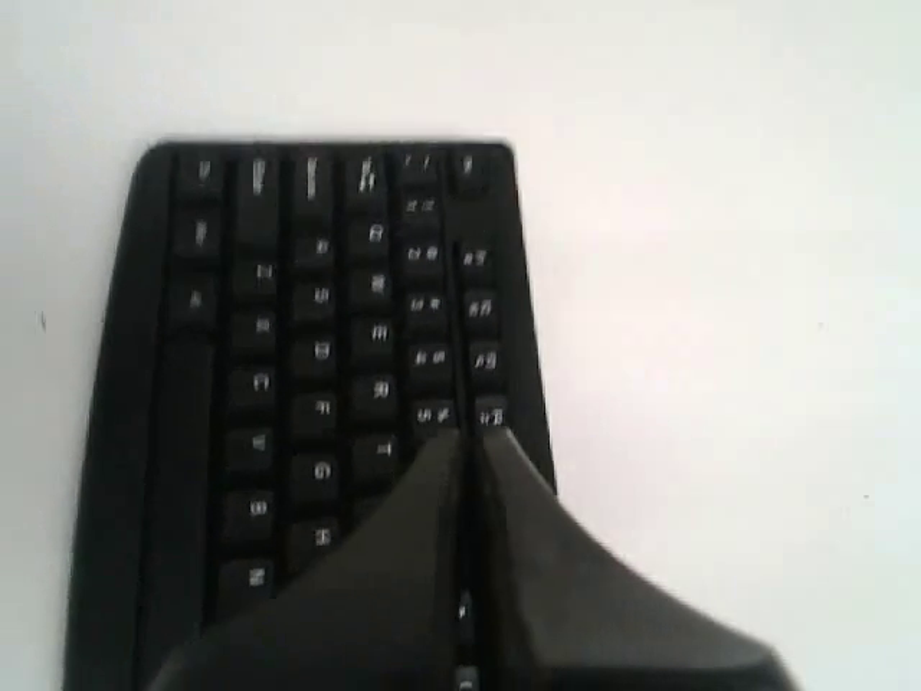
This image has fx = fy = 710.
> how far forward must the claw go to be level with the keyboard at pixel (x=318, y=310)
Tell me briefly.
Close to 12.3 cm.
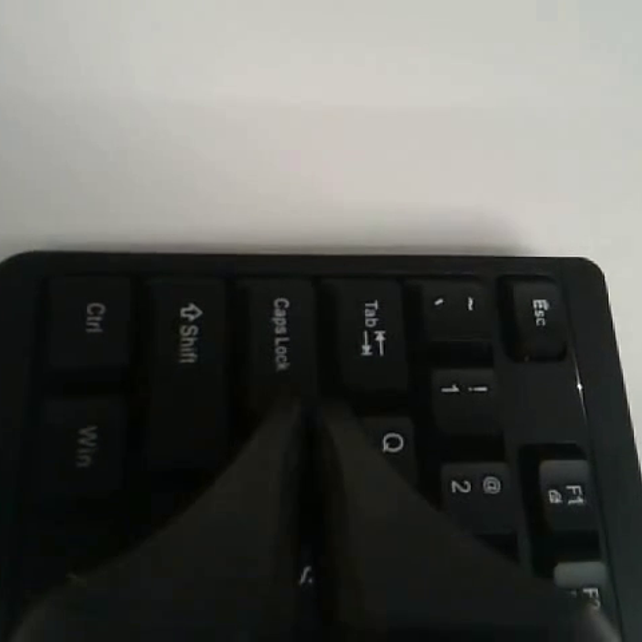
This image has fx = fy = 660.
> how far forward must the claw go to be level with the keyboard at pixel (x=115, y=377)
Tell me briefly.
Close to 1.5 cm.
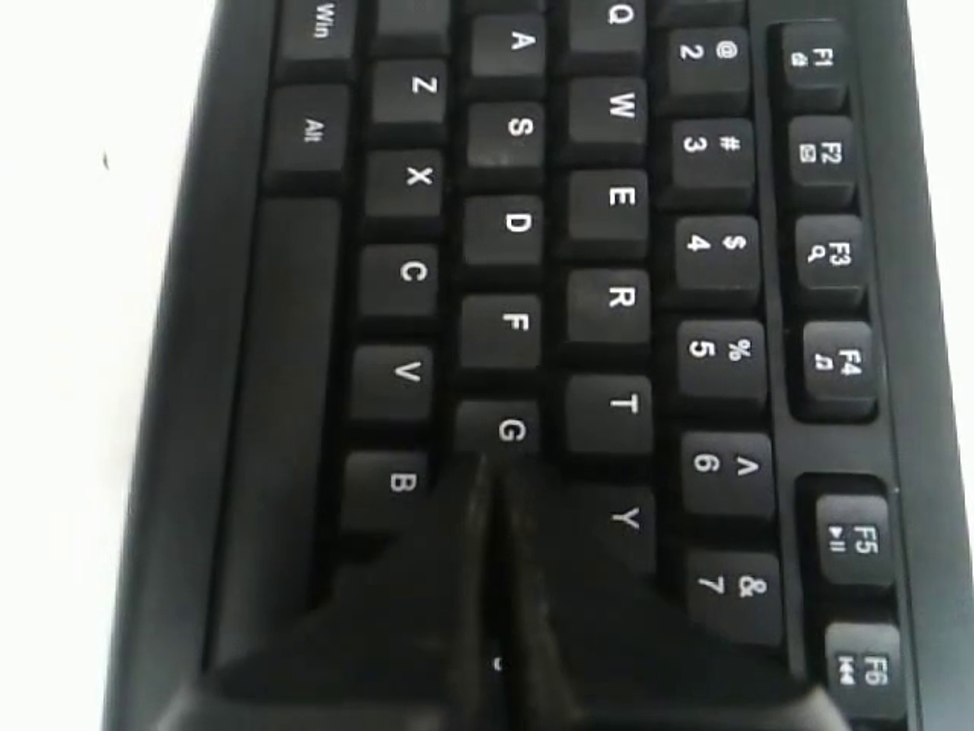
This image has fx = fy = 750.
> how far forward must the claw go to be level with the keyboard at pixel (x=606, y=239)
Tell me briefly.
Close to 3.2 cm.
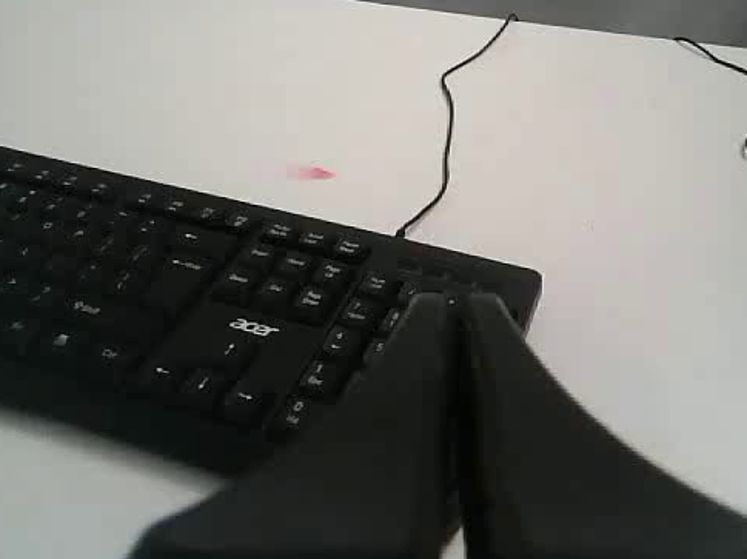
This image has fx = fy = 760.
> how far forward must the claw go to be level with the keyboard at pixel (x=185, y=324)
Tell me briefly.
Close to 19.1 cm.
